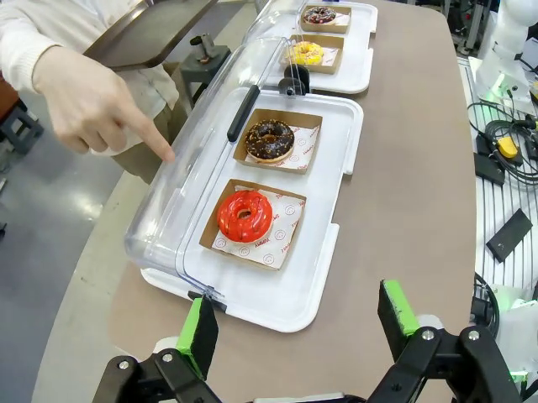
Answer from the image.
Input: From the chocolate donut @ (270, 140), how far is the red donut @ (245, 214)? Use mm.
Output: 150 mm
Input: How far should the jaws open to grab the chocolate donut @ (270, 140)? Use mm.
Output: 90 mm
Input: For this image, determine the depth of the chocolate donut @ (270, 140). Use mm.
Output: 556 mm
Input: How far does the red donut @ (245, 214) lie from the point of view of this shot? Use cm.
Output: 50.7 cm
